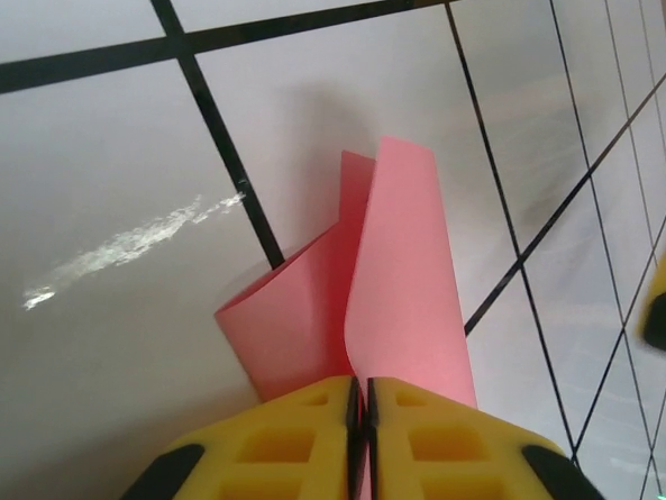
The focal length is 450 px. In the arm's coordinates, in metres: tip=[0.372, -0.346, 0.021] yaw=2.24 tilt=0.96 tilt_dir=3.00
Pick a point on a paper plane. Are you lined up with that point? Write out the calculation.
Paper plane: at (399, 279)
Spot straight below the gripper: (327, 389)
Gap right in the image ~ 0.020 m
Gap up in the image ~ 0.025 m
Image right, in the arm's axes = (cos(yaw), sin(yaw)) = (cos(2.24), sin(2.24)) = (-0.620, 0.784)
Image up, in the arm's axes = (-sin(yaw), cos(yaw)) = (-0.784, -0.620)
Move = gap right * image right + gap up * image up = 0.020 * (-0.620, 0.784) + 0.025 * (-0.784, -0.620) = (-0.032, 0.000) m
Goal = tip + move = (0.372, -0.346) + (-0.032, 0.000) = (0.340, -0.346) m
Length of the move = sqrt((-0.032)**2 + 0.000**2) = 0.032 m
Lined up (within 0.02 m)? 0.032 >= 0.02, so no
